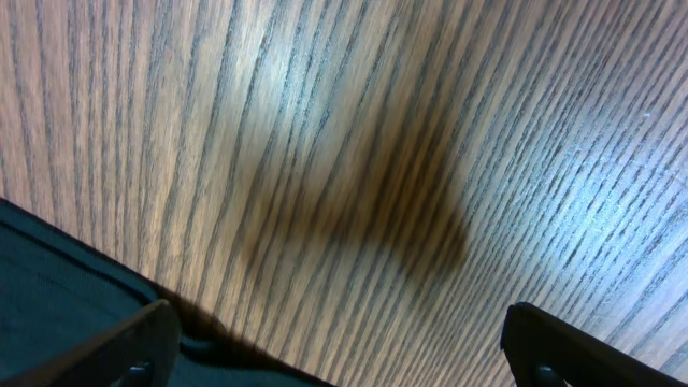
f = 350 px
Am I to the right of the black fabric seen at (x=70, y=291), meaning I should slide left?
yes
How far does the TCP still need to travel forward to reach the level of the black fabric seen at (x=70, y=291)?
4.4 cm
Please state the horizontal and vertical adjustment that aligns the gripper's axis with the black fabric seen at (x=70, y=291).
left 11.6 cm / down 2.9 cm
